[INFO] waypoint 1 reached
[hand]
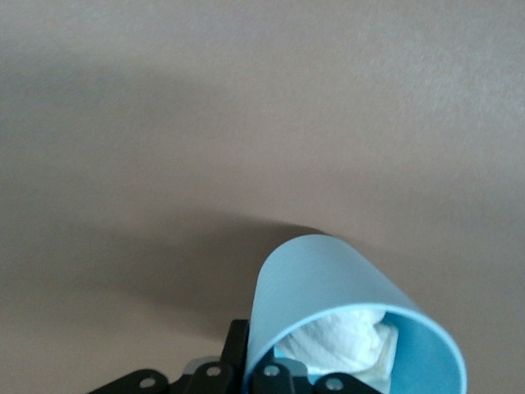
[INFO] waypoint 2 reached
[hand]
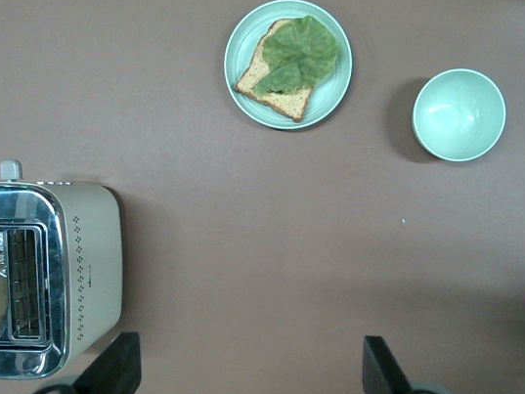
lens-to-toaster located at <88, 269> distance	20.6 in.
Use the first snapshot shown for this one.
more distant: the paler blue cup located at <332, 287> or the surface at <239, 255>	The surface at <239, 255>.
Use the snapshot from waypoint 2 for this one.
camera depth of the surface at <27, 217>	18.6 in.
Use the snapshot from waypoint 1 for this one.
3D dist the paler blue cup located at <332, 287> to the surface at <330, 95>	3.6 in.
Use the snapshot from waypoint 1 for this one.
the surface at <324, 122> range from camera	7.0 in.
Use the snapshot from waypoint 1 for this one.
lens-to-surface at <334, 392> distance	4.1 in.
